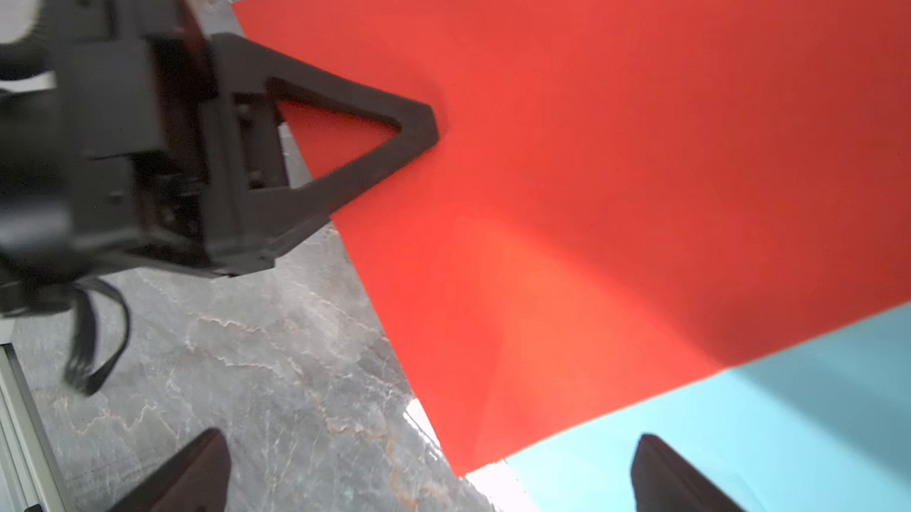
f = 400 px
Does the red paper at <697, 66> lie left or right of the jaws? Format: JSON
Answer: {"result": "right"}
what depth is the red paper at <697, 66> at
Measure in centimeters. Format: JSON
Answer: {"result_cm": 12.4}
Determine the vertical component, in the gripper camera image, of the red paper at <697, 66>'s offset from the gripper's pointing line. Measure in centimeters. Format: JSON Count up as positive.
Answer: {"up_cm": 7.4}
